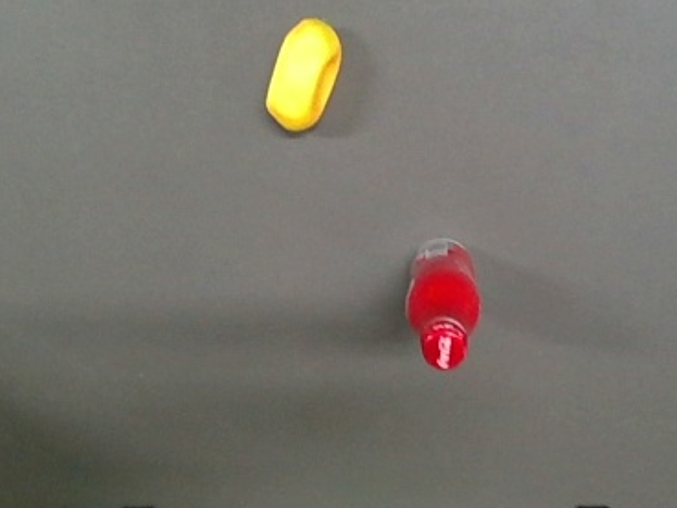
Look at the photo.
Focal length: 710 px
For this image, is point x=591, y=8 less than 100 centimeters away from the camera? Answer yes or no.
yes
How far is point x=257, y=244 away from point x=17, y=307? Tell me briefly.
Looks like 22.3 centimeters.
Based on this photo, what's the distance between point x=591, y=8 and point x=560, y=252? Tell me briefly.
Roughly 19.3 centimeters.
Point x=415, y=180 is how far from point x=101, y=281? Tell me briefly.
Approximately 28.3 centimeters.
Distance of point x=415, y=180 from the lens? Tell me briefly.
It's 57.6 centimeters away.
Find the distance between point x=17, y=307 and the camera. Tell me briefly.
It's about 64.2 centimeters away.
More than 30 centimeters between the camera and point x=235, y=24? Answer yes or no.
yes
